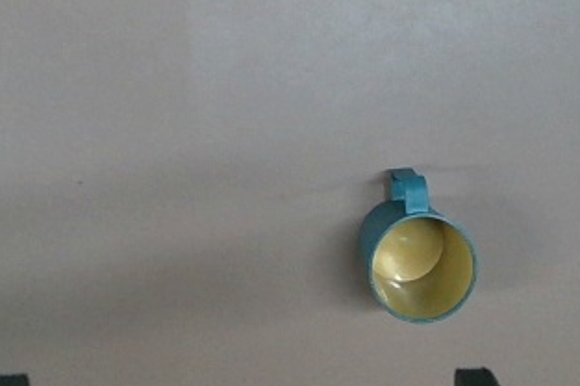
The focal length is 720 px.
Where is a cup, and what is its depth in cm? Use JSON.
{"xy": [416, 255], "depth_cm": 61.8}
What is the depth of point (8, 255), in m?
0.625
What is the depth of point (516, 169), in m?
0.622
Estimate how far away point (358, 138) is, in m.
0.620
